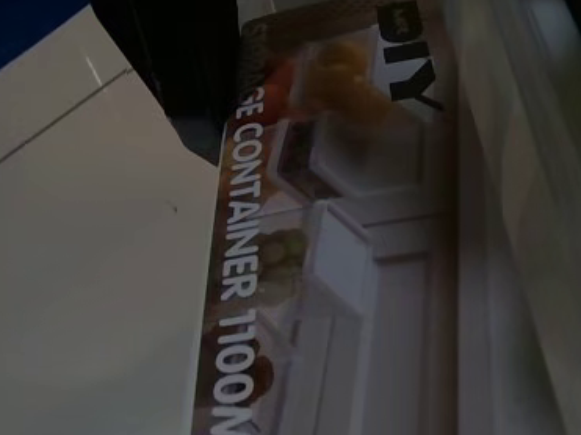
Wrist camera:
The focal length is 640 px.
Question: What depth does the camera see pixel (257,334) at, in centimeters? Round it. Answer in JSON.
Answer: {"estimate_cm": 8}

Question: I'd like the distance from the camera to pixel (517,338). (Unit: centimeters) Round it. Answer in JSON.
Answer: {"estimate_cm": 8}

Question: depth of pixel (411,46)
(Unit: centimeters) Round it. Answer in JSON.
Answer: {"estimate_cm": 10}

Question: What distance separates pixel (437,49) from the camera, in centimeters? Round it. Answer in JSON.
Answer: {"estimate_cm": 10}

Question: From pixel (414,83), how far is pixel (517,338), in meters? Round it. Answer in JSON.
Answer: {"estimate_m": 0.04}

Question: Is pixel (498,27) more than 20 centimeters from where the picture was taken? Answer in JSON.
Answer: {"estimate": false}

